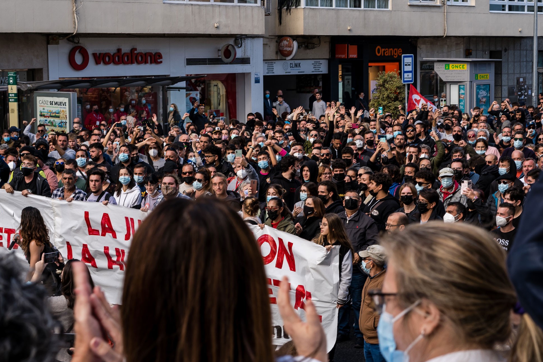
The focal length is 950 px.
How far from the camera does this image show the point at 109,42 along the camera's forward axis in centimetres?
3050

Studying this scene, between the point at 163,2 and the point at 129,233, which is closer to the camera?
the point at 129,233

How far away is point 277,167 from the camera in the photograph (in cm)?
1374

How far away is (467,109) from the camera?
40467 millimetres

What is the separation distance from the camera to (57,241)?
35.3 feet

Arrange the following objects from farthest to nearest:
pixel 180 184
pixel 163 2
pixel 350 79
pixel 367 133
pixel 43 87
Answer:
pixel 350 79, pixel 163 2, pixel 43 87, pixel 367 133, pixel 180 184

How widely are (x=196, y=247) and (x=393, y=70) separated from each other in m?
37.6

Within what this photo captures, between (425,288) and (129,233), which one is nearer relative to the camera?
(425,288)

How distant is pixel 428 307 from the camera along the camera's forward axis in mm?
2182

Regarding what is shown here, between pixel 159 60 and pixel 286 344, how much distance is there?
26.8 meters

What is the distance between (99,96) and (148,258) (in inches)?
1140

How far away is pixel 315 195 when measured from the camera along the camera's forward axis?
36.9 ft

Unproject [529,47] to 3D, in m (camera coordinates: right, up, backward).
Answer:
(11.83, 6.10, -43.77)

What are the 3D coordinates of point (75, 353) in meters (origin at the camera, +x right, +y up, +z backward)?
(-0.44, -0.39, -2.16)

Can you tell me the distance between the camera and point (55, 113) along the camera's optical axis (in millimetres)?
21174

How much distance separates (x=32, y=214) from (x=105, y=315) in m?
7.22

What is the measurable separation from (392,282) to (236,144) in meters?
15.4

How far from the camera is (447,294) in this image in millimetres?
2153

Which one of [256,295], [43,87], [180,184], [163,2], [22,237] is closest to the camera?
[256,295]

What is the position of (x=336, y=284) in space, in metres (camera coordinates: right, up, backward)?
(0.59, -0.94, -8.57)

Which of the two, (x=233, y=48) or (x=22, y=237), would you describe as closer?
(x=22, y=237)

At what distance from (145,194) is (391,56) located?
28.1 metres

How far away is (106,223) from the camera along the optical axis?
10.4 metres
